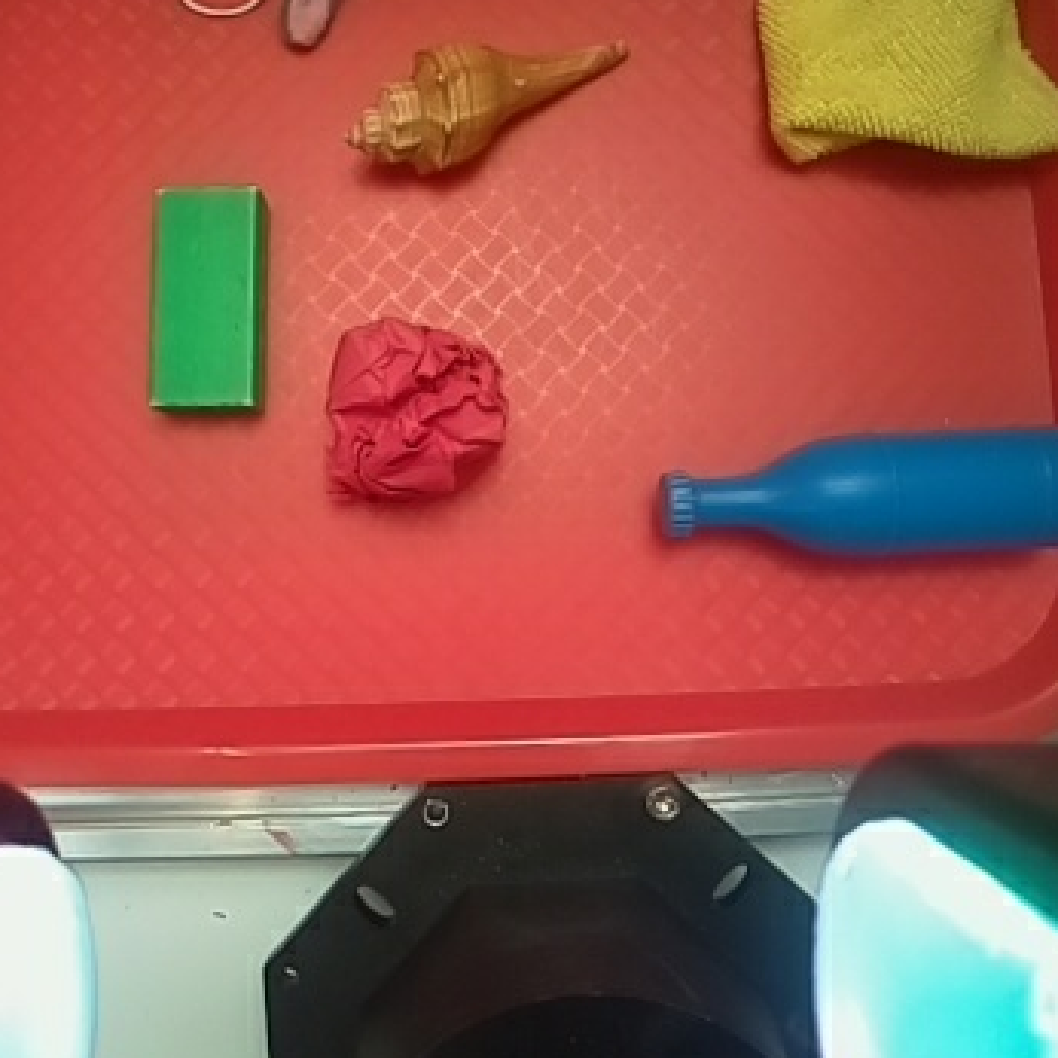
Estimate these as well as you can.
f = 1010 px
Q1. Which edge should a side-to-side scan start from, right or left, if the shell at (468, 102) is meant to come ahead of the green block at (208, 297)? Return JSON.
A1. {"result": "right"}

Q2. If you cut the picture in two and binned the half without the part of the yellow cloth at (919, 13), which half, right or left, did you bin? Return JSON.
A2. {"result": "left"}

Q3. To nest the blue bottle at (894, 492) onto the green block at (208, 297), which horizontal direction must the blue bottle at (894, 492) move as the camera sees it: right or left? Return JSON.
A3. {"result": "left"}

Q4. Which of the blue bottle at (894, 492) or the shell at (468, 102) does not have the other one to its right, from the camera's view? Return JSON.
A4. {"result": "the blue bottle"}

